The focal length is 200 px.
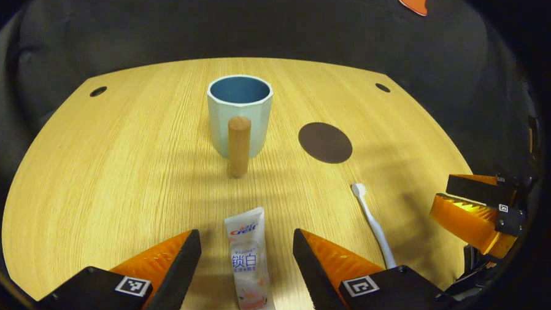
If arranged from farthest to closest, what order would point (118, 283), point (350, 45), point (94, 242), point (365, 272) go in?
point (350, 45), point (94, 242), point (365, 272), point (118, 283)

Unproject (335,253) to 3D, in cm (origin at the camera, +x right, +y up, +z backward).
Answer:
(4.1, -7.1, -10.8)

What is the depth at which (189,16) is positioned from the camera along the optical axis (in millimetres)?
408

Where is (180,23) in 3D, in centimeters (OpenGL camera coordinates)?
(-27.0, 46.7, -41.7)

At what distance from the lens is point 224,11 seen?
42.4 cm

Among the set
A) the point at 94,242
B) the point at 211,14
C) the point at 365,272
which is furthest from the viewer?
the point at 211,14

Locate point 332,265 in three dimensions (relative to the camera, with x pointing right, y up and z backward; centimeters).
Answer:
(3.6, -7.3, -9.5)

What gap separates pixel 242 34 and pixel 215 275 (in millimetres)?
677

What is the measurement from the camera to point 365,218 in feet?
0.811

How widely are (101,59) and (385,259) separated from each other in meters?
0.969

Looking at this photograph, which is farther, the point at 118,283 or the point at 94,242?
the point at 94,242

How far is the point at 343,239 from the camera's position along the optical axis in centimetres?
22.1

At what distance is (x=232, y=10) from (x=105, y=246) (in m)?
0.692

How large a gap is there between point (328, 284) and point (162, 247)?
10.5cm

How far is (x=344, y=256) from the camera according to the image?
0.103m

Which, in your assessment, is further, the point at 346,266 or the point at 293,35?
the point at 293,35

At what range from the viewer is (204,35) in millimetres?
480

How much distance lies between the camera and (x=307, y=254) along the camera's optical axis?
115mm

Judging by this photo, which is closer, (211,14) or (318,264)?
(318,264)

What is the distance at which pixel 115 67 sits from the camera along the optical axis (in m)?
0.461

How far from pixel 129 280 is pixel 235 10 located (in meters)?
0.677

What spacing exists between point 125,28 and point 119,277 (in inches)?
28.63

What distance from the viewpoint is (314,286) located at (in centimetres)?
8.9
